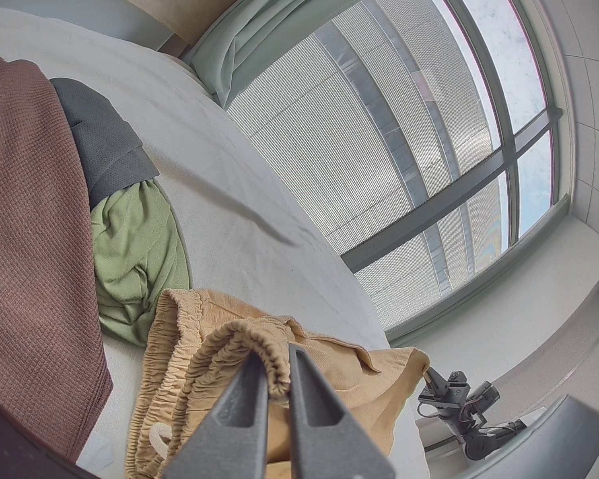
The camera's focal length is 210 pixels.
| 3D distance between point 293,109 and point 400,101 | 61.8 centimetres |
| point 311,113/point 258,48 farther from lens | Point 311,113 |
| camera range to point 400,101 | 99.6 centimetres |
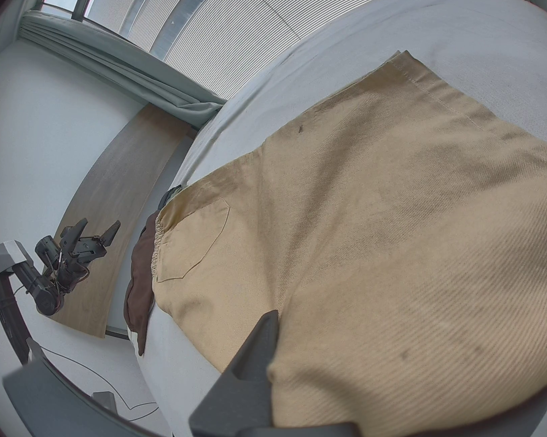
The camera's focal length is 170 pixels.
| 3D distance between point 233,137 and point 410,104 | 38.4 centimetres |
| point 424,134/point 184,122 farther from lens | Point 184,122 |
| camera range to point 233,137 | 41.0 centimetres |
